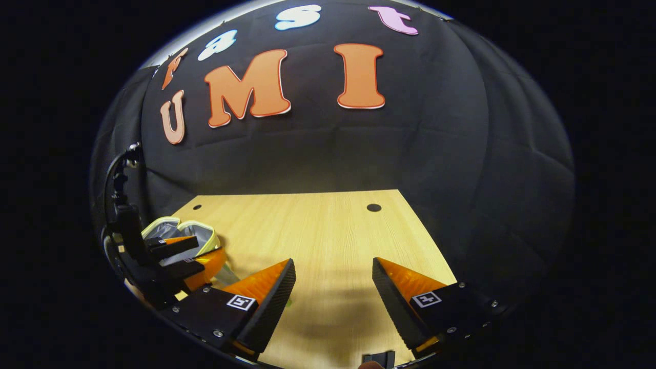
**Question:** distance from camera to the surface at x=220, y=201? I need it in centimetres. Tell me briefly.
**Answer:** In camera coordinates, the surface at x=220, y=201 has a depth of 68.1 cm.

**Question:** distance from camera to the surface at x=405, y=273? I need it in centimetres. Tell me briefly.
**Answer:** In camera coordinates, the surface at x=405, y=273 has a depth of 10.4 cm.

**Question:** distance from camera to the surface at x=392, y=73? I need it in centimetres. Tell me briefly.
**Answer:** In camera coordinates, the surface at x=392, y=73 has a depth of 39.8 cm.

**Question:** distance from camera to the surface at x=205, y=225? I need it in centimetres. Tell me briefly.
**Answer:** In camera coordinates, the surface at x=205, y=225 has a depth of 39.5 cm.

